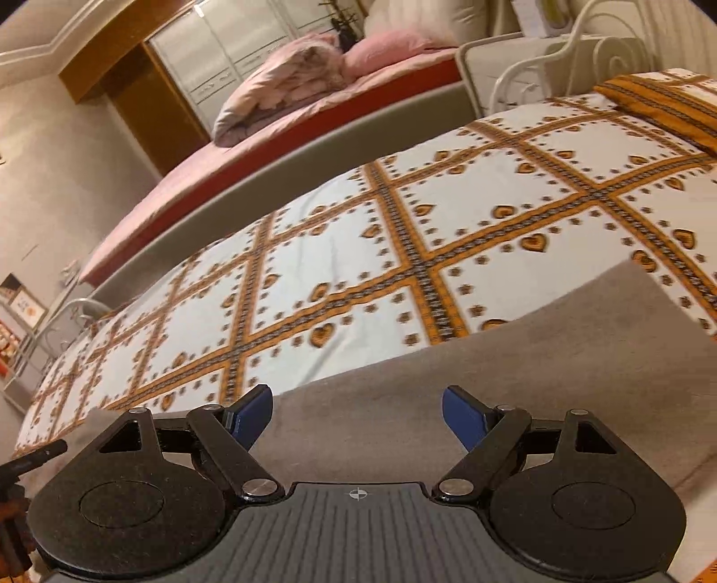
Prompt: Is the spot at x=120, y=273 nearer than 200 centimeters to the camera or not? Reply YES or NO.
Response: YES.

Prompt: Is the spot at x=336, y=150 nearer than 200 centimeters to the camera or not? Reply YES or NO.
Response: YES.

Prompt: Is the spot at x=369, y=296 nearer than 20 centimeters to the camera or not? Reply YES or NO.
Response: NO.

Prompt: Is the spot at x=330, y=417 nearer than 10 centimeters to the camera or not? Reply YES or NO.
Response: NO.

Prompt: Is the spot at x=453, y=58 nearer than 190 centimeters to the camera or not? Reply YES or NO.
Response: YES.

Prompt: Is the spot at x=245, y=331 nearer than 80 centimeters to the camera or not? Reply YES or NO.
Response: YES.

